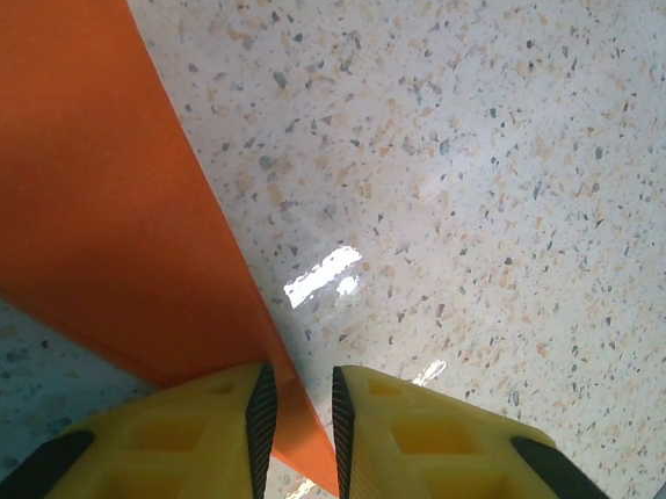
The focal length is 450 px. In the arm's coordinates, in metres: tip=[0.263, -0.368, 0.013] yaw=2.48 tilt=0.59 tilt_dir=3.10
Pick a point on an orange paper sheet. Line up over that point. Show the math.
Orange paper sheet: pixel (69, 200)
Spot straight below the gripper: (292, 377)
Gap right in the picture ≈ -0.041 m
Gap up in the picture ≈ 0.041 m
Picture right, in the arm's axes = (cos(yaw), sin(yaw)) = (cos(2.48), sin(2.48)) = (-0.789, 0.614)
Picture up, in the arm's axes = (-sin(yaw), cos(yaw)) = (-0.614, -0.789)
Move = gap right × picture right + gap up × picture up = -0.041 × (-0.789, 0.614) + 0.041 × (-0.614, -0.789) = (0.007, -0.058) m
Goal = tip + move = (0.263, -0.368) + (0.007, -0.058) = (0.270, -0.426) m
Distance to move = √(0.007² + (-0.058)²) = 0.058 m
Lined up to begin with (within 0.02 m)? 0.058 ≥ 0.02, so no
